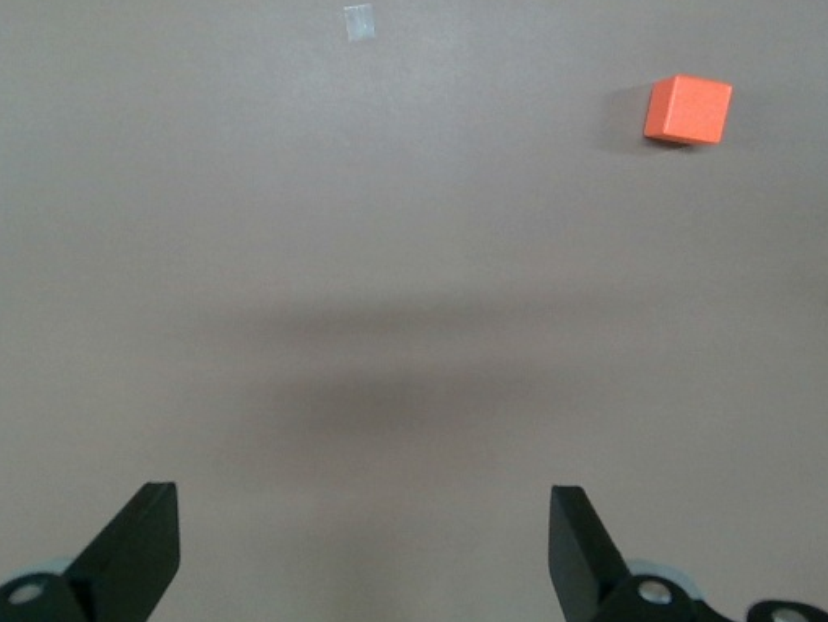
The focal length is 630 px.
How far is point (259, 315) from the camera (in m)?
0.600
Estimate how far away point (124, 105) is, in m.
0.566
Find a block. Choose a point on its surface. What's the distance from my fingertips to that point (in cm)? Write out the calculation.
Where the fingertips would meet: at (367, 498), depth ≈ 16.4 cm
Block: at (688, 105), depth ≈ 52.6 cm
Ahead = object depth - fingertip depth = 52.6 - 16.4 = 36.2 cm
Right of the fingertips ≈ 24.7 cm
Down from the fingertips ≈ -19.2 cm
Straight-line distance = sqrt(ahead^2 + right^2 + down^2) = sqrt(36.2^2 + 24.7^2 + (-19.2)^2) = 47.8 cm
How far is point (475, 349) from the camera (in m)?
0.605
